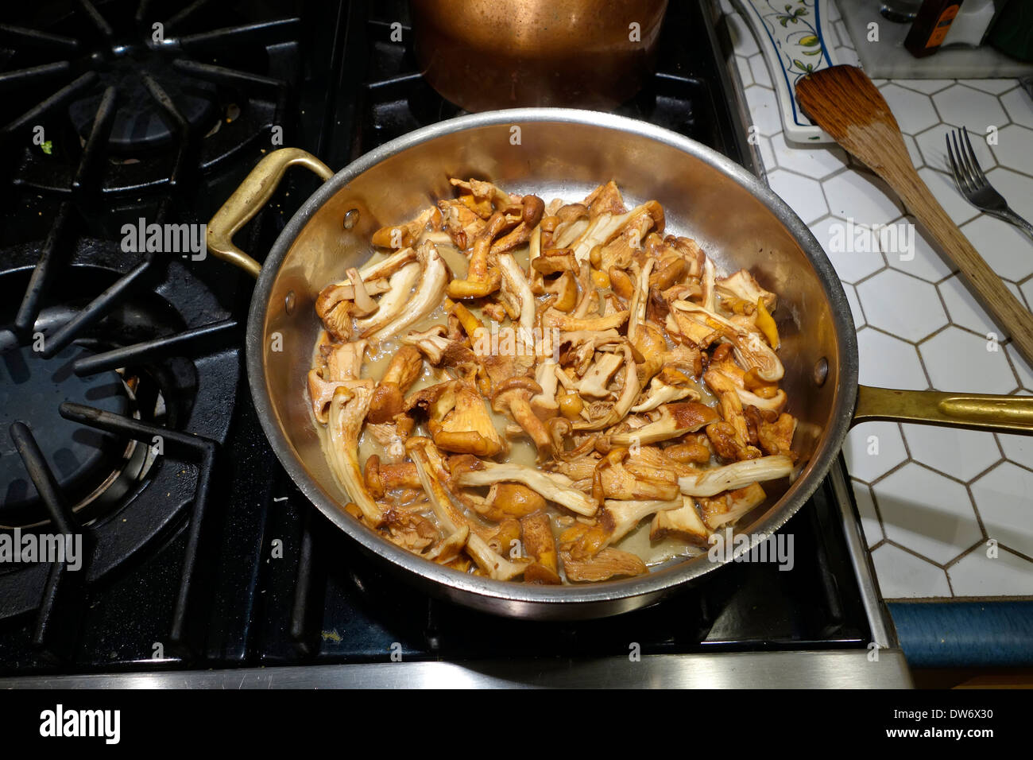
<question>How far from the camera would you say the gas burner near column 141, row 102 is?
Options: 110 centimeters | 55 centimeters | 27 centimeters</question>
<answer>55 centimeters</answer>
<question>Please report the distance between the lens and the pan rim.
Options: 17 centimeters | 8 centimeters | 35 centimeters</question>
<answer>35 centimeters</answer>
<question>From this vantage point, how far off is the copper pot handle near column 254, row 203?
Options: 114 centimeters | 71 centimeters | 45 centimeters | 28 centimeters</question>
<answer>45 centimeters</answer>
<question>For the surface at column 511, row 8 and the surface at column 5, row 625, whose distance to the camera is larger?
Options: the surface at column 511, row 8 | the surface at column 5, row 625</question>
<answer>the surface at column 511, row 8</answer>
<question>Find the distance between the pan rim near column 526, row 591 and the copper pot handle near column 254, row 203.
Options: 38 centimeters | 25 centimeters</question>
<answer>25 centimeters</answer>
